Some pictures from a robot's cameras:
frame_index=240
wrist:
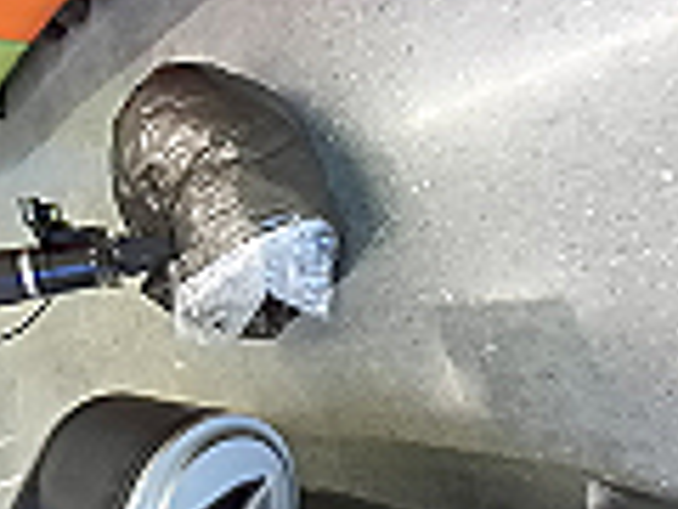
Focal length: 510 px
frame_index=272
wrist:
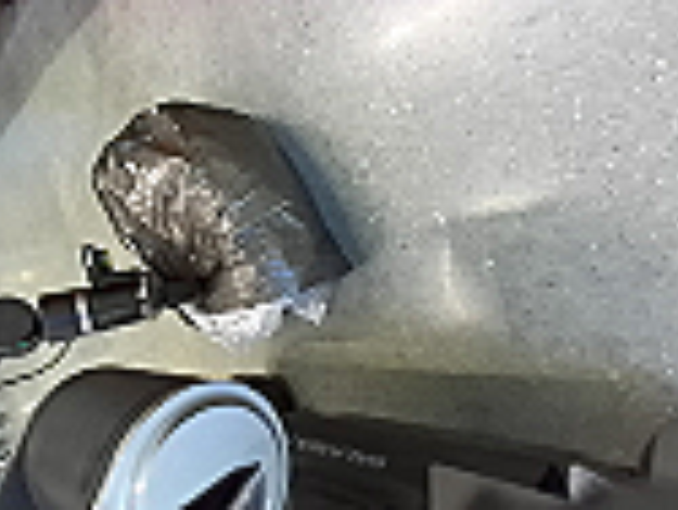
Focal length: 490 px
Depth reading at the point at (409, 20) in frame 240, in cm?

The point at (409, 20) in frame 240 sits about 56.0 cm away.

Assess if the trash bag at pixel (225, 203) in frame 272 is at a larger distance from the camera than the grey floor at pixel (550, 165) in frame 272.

Yes

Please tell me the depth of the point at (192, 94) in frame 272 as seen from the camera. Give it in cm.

Approximately 75.7 cm.

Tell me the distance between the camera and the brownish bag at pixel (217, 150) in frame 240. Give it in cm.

The depth is 54.0 cm.

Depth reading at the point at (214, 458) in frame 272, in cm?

It's roughly 31.7 cm from the lens.

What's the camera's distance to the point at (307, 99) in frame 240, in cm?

I'd estimate 67.2 cm.

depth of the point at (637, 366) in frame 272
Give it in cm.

It's 42.8 cm away.

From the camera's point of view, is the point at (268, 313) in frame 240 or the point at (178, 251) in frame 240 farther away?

I'd go with the point at (268, 313) in frame 240.

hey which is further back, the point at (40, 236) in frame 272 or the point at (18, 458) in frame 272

The point at (40, 236) in frame 272, by depth.

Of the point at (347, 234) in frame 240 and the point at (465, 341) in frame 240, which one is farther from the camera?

My answer is the point at (347, 234) in frame 240.

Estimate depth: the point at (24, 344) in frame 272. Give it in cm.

It's 54.7 cm away.

